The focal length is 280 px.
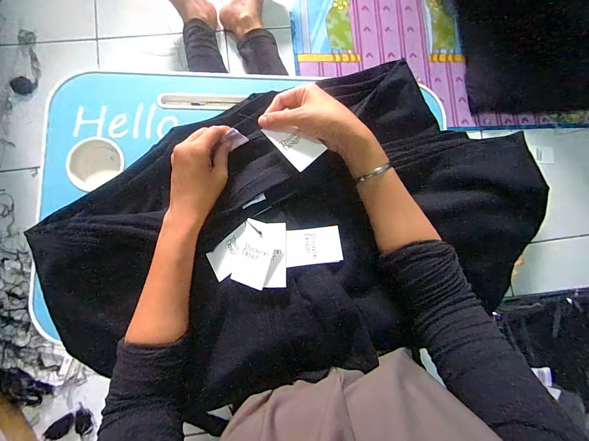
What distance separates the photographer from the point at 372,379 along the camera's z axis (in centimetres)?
28.1

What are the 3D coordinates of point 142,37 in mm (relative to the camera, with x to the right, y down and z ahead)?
(-369, -446, 691)

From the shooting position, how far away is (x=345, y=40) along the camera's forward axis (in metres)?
0.71

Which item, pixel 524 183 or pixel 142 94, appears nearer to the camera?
pixel 524 183

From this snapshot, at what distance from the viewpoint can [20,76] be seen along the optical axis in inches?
25.63

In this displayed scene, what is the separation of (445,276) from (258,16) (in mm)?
663

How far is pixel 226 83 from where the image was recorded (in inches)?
17.53

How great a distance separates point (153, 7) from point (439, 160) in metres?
0.76

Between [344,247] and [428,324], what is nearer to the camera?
[428,324]

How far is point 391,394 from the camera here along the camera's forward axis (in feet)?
0.85

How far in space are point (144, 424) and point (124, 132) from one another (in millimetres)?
373

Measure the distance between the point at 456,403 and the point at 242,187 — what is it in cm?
32.6

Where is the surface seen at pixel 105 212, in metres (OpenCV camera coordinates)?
(-0.248, -0.010, 0.374)

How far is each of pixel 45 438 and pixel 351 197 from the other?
75.8cm

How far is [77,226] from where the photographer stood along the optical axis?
0.36m

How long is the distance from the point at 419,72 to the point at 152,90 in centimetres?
62.6

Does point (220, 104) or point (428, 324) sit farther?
point (220, 104)

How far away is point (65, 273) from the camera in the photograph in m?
0.36

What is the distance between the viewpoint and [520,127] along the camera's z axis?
2.331 ft

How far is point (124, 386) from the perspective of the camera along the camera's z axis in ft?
1.02

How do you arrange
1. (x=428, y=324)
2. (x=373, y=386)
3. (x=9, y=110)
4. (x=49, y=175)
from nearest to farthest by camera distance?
(x=373, y=386) → (x=428, y=324) → (x=49, y=175) → (x=9, y=110)

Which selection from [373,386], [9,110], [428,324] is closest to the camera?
[373,386]

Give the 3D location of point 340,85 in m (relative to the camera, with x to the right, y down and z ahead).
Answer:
(0.068, -0.197, 0.415)
